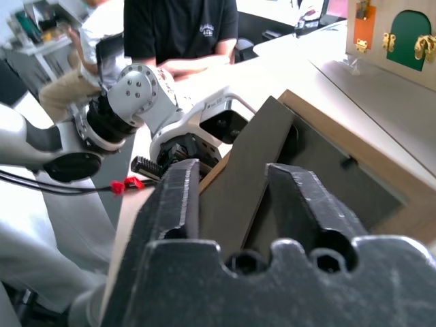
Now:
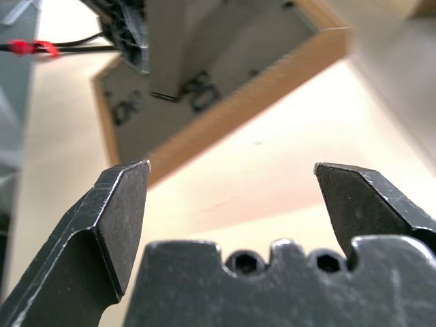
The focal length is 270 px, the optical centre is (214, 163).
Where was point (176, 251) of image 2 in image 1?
on the gripper
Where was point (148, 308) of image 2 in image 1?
on the gripper
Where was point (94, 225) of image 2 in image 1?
on the gripper
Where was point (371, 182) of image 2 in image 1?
on the gripper
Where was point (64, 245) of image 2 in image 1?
on the gripper
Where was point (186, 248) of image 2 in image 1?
on the gripper
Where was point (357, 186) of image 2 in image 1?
on the gripper
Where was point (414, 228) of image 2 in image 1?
on the gripper
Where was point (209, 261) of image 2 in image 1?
on the gripper
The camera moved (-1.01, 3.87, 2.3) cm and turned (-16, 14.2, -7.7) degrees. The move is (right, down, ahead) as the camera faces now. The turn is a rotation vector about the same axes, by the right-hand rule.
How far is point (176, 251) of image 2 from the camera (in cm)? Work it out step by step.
Match in image 1: it moves with the camera, so can't triangulate
Estimated depth ≈ 5.3 cm
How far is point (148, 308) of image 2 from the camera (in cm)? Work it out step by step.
Match in image 1: it moves with the camera, so can't triangulate
Estimated depth ≈ 4.3 cm
